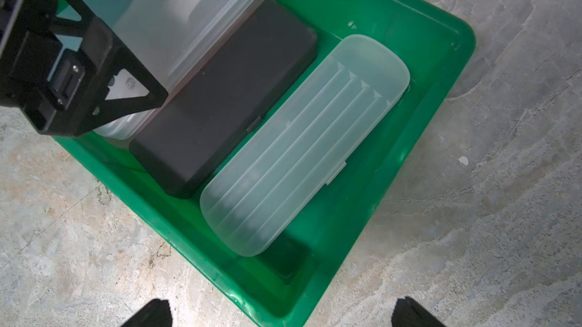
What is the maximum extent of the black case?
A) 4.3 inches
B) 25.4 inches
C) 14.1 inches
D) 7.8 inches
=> D
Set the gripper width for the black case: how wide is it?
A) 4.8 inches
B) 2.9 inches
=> B
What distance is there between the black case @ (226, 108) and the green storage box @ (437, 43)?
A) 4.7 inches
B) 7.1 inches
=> B
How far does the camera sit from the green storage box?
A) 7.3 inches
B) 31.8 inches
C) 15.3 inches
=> A
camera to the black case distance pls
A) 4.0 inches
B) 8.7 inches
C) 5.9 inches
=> B
